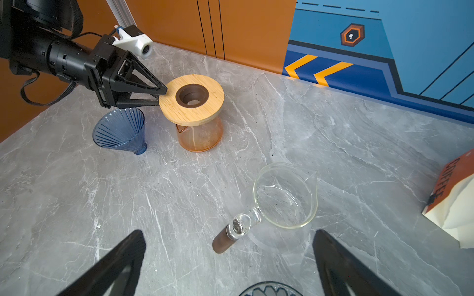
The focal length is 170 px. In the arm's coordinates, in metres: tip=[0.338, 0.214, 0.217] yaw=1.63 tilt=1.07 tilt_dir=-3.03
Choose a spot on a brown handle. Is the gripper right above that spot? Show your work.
Brown handle: at (223, 243)
Going straight down, the gripper lands at: (240, 254)
Offset right in the image ≈ -0.019 m
Offset up in the image ≈ 0.009 m
Image right, in the arm's axes = (cos(yaw), sin(yaw)) = (cos(1.63), sin(1.63)) = (-0.059, 0.998)
Image up, in the arm's axes = (-sin(yaw), cos(yaw)) = (-0.998, -0.059)
Move = offset right · image right + offset up · image up = -0.019 · (-0.059, 0.998) + 0.009 · (-0.998, -0.059) = (-0.008, -0.019) m
New position = tip + move = (0.338, 0.214) + (-0.008, -0.019) = (0.330, 0.195) m
Length of the move = √((-0.008)² + (-0.019)²) = 0.021 m
Lined up (within 0.02 m)? 0.021 ≥ 0.02, so no
